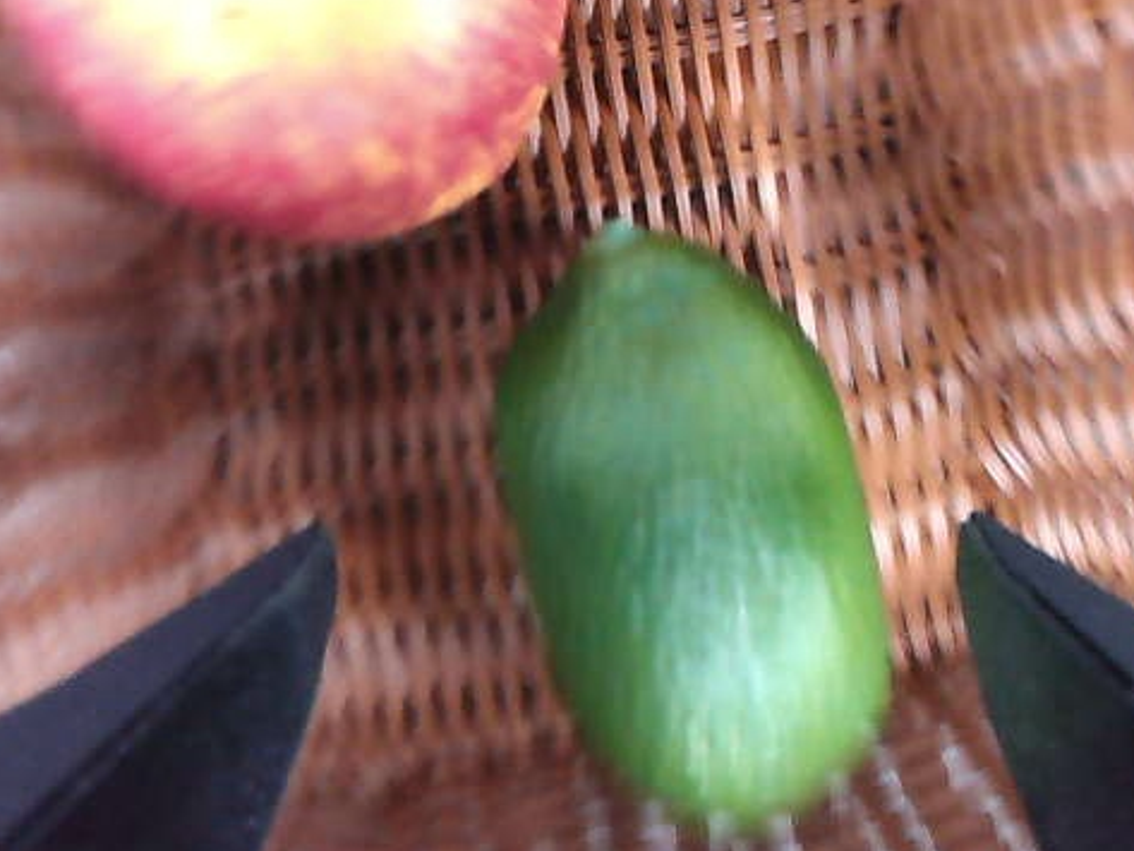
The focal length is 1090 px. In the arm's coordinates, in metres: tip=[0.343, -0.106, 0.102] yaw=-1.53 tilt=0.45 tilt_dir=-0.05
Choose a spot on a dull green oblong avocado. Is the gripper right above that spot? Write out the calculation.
Dull green oblong avocado: pixel (696, 530)
Going straight down, the gripper lands at: (654, 533)
Offset right in the picture ≈ 0.005 m
Offset up in the picture ≈ 0.001 m
Picture right, in the arm's axes = (cos(yaw), sin(yaw)) = (cos(-1.53), sin(-1.53)) = (0.041, -0.999)
Picture up, in the arm's axes = (-sin(yaw), cos(yaw)) = (0.999, 0.041)
Move = offset right × picture right + offset up × picture up = 0.005 × (0.041, -0.999) + 0.001 × (0.999, 0.041) = (0.001, -0.005) m
Goal = tip + move = (0.343, -0.106) + (0.001, -0.005) = (0.344, -0.111) m
Length of the move = √(0.001² + (-0.005)²) = 0.005 m
Lined up (within 0.02 m)? 0.005 < 0.02, so yes
